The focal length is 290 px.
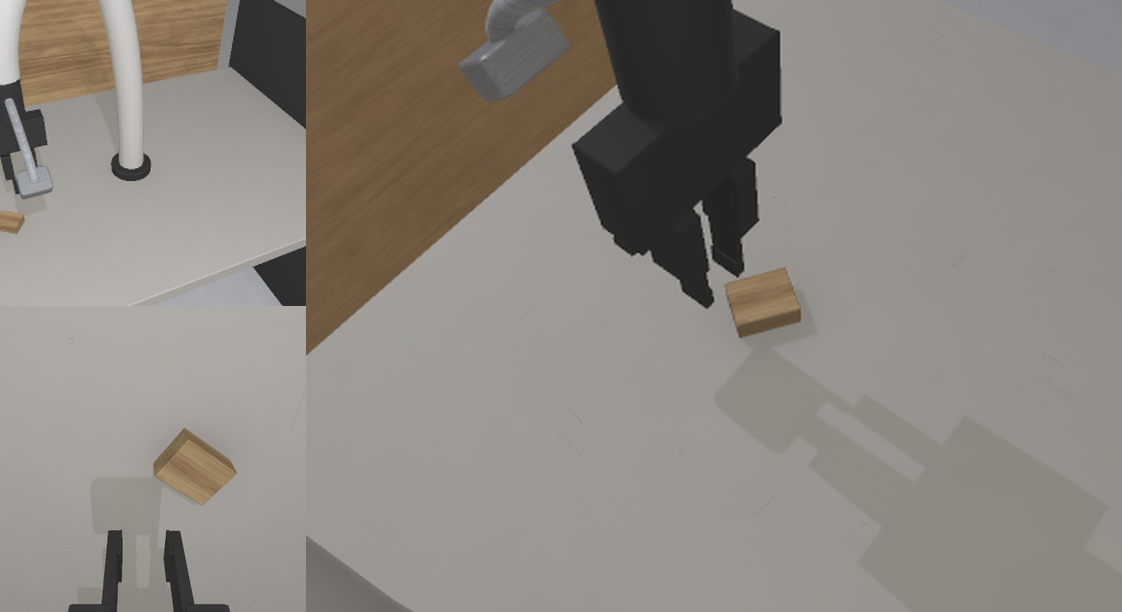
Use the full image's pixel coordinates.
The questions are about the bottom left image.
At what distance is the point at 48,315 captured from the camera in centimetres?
17.0

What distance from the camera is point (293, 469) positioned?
0.23 metres

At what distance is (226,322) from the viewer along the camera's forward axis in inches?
7.04

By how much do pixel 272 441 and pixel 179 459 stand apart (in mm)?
73

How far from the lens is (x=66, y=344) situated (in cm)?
17.9

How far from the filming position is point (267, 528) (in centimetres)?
26.6

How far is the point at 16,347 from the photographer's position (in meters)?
0.18

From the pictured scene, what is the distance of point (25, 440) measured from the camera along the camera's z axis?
210 millimetres

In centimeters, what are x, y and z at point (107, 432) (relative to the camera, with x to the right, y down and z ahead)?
(-3.3, -1.8, 21.0)

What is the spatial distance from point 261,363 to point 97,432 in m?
0.12

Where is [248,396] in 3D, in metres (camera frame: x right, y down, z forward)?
(0.063, -0.042, 0.203)

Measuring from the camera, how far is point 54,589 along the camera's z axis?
0.30 meters

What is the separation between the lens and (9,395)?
0.19 meters

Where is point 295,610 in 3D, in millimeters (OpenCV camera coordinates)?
(158, 169, 333)

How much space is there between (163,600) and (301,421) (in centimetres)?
22.5
